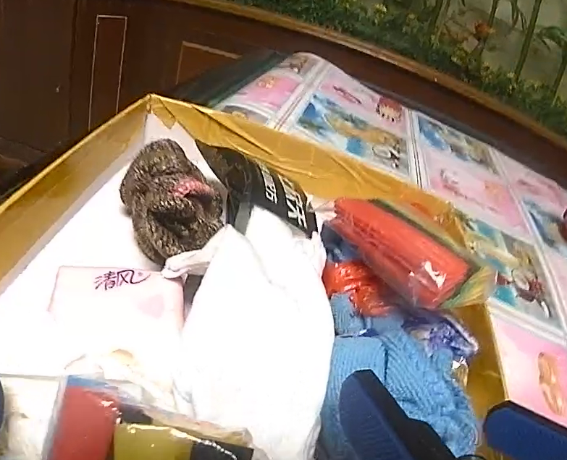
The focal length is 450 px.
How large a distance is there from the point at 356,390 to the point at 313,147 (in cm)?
22.2

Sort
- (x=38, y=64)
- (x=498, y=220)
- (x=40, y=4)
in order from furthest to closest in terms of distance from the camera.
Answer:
(x=38, y=64) → (x=40, y=4) → (x=498, y=220)

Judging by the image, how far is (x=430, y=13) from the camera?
4.125 feet

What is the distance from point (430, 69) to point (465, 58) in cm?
13.3

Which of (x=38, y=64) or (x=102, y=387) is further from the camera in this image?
(x=38, y=64)

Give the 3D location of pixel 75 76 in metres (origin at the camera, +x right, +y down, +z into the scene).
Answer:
(-0.688, -0.544, 1.346)

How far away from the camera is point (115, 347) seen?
0.145 metres

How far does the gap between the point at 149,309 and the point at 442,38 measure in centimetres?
141.4

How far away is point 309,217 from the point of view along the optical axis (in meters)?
0.240

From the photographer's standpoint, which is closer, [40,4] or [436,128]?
[436,128]

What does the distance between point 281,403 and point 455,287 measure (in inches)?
3.90

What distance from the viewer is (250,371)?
132 mm

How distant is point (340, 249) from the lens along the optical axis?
0.778 feet

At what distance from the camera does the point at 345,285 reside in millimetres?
223

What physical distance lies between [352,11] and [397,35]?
161 millimetres

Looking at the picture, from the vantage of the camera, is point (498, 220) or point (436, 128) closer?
point (498, 220)

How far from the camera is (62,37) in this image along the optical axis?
1.253m

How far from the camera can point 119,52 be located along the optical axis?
137.7 cm

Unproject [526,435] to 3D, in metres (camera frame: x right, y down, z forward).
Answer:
(0.093, 0.070, 0.131)

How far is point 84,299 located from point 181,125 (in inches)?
6.98

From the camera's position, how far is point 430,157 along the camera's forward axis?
52.8 centimetres

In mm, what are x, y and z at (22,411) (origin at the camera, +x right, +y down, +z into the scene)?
(-73, 53, 104)

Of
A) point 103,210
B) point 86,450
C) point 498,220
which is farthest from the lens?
point 498,220
